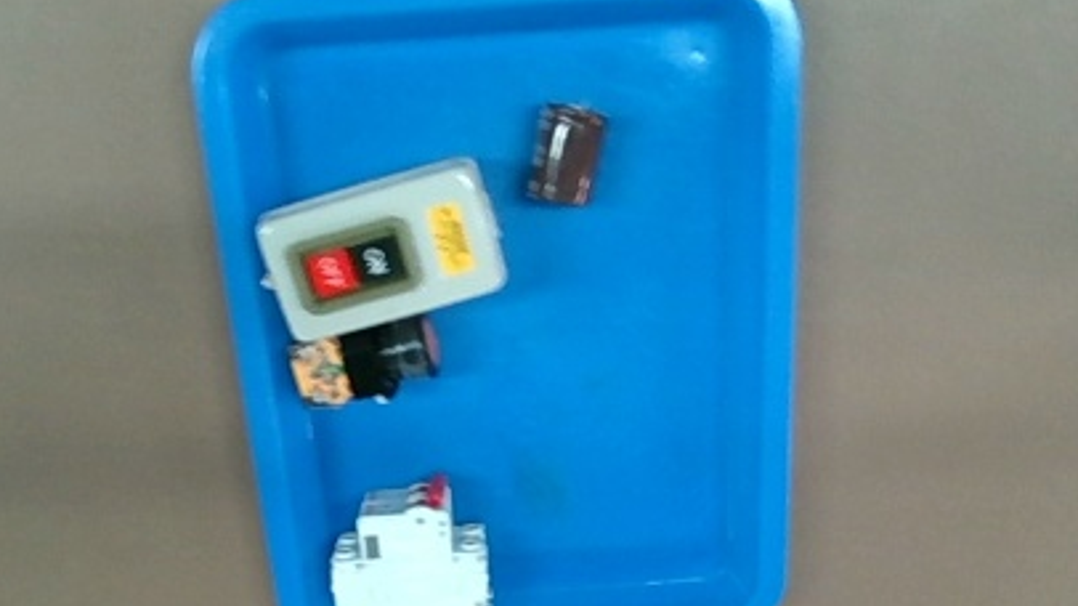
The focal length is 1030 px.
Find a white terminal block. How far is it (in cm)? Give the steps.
Position in the image: (418, 578)
Edge pixels: (331, 562), (487, 550)
Apparent size = √((487 − 331)² + (562 − 550)²) = 156 px
Real size ≈ 7.9 cm
Depth = focal length × real size ÷ apparent size = 1030 × 7.9 ÷ 156 = 52.2 cm
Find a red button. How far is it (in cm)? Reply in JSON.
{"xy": [333, 272], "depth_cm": 44.8}
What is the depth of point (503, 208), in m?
0.493
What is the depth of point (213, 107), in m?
0.445
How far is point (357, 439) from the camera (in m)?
0.534
